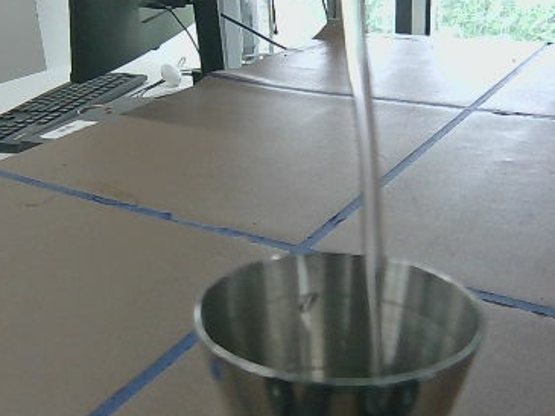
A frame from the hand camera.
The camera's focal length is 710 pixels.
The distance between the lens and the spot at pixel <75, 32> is 90.0 cm.
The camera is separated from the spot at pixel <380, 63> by 109.5 cm.
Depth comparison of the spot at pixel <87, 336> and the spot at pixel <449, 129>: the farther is the spot at pixel <449, 129>.
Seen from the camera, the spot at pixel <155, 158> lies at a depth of 75.2 cm.
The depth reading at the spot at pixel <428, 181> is 65.6 cm.
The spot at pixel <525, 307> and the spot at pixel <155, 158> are 42.8 cm apart.
